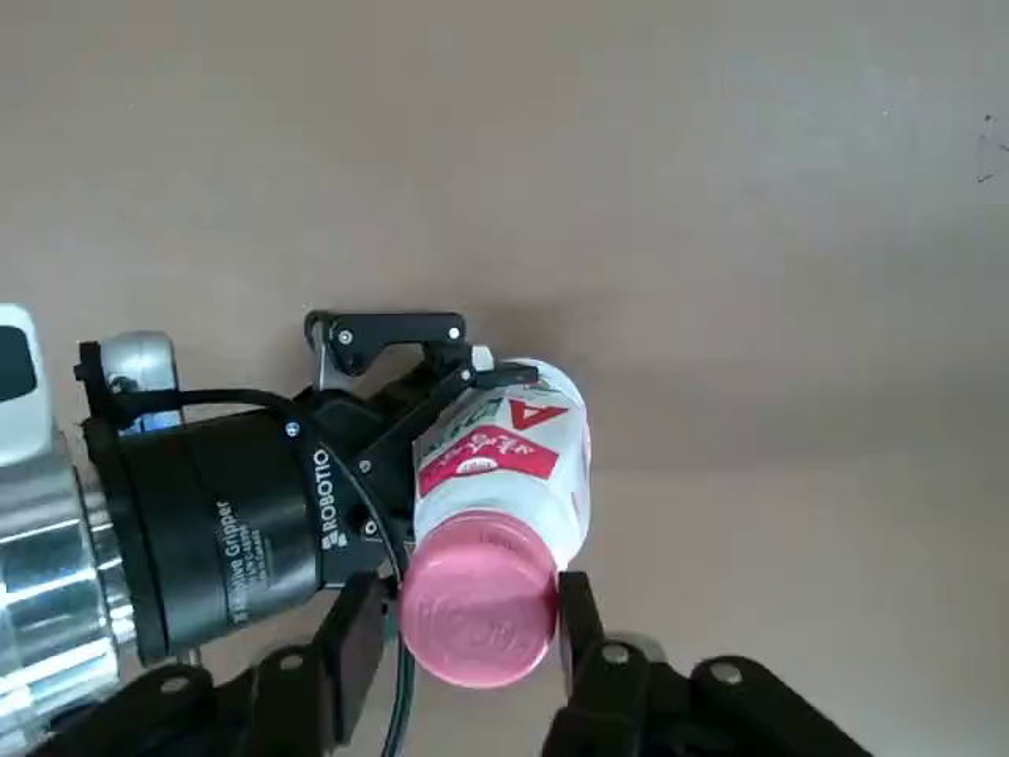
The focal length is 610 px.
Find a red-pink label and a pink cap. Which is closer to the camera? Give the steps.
Red-pink label: pixel (489, 448), depth ≈ 20.0 cm
Pink cap: pixel (478, 614), depth ≈ 15.3 cm
Compare the depths: 15.3 < 20.0
Closer: pink cap
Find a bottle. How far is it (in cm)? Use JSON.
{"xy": [502, 508], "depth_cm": 17.4}
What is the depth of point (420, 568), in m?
0.154
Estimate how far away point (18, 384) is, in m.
0.188
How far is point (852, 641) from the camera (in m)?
0.353
